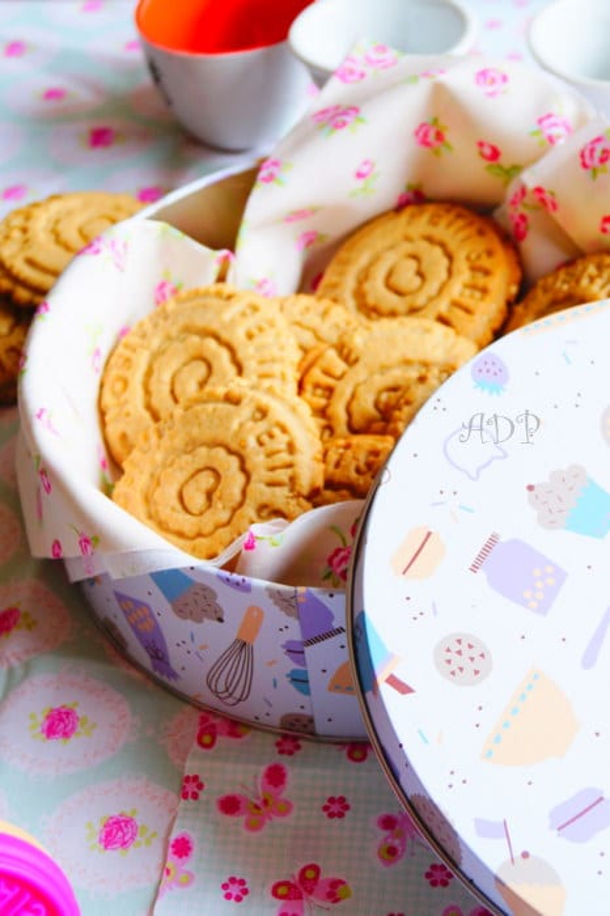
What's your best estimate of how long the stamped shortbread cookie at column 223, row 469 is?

~68 mm

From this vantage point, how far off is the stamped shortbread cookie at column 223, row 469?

~552 mm

